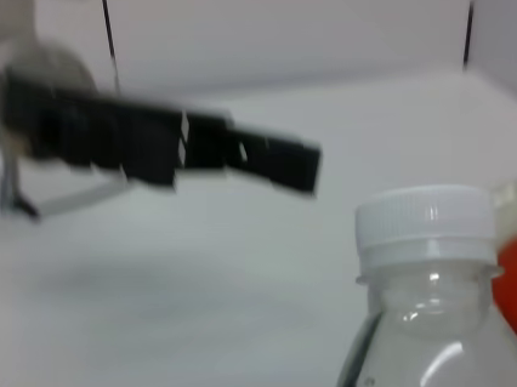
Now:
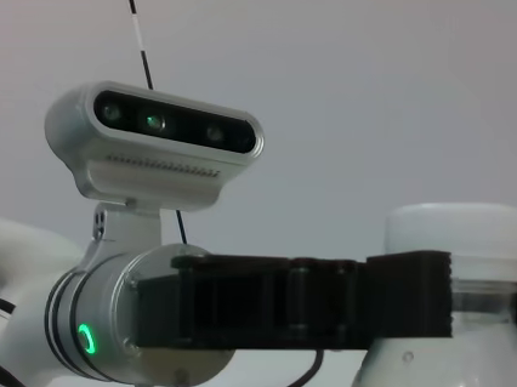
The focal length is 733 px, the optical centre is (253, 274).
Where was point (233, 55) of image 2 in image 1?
out of view
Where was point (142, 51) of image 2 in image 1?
out of view
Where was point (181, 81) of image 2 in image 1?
out of view
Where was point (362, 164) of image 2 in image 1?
out of view
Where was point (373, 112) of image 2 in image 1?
out of view
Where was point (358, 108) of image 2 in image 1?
out of view
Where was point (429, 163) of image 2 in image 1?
out of view
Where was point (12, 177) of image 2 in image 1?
out of view
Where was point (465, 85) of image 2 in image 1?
out of view
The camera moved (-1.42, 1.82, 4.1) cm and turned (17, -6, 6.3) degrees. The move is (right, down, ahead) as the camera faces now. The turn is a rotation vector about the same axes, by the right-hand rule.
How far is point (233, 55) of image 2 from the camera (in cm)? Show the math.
Match in image 1: out of view, so can't triangulate
Depth ≈ 72.8 cm
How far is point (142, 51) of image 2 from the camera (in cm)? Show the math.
Match in image 1: out of view, so can't triangulate
Depth ≈ 71.7 cm
